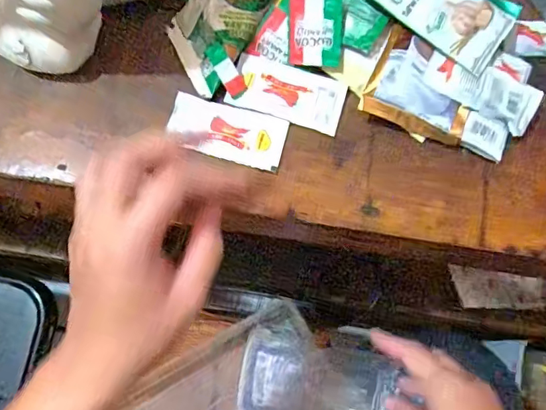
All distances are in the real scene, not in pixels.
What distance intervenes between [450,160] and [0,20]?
30.0 cm

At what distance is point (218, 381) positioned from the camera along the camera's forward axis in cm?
62.9

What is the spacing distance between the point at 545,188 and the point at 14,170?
0.356m

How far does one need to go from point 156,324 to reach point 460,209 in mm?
205

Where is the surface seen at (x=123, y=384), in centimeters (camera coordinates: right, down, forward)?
(-7.3, 8.8, 23.8)

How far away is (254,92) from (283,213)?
8.6 cm

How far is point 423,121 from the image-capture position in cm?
32.1

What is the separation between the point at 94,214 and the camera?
0.237 m

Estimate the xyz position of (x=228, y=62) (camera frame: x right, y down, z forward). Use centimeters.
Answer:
(-3.0, -9.4, 32.4)

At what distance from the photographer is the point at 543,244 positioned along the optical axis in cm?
31.8

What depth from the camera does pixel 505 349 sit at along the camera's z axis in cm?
86.5

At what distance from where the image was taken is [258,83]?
1.097 ft

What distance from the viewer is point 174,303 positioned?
0.242 metres

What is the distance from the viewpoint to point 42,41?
310mm

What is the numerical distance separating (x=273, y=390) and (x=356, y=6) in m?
0.444

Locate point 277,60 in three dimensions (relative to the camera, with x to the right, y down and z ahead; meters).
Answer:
(0.003, -0.101, 0.342)

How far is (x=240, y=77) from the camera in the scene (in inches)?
13.12

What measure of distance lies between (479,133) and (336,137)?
0.308ft
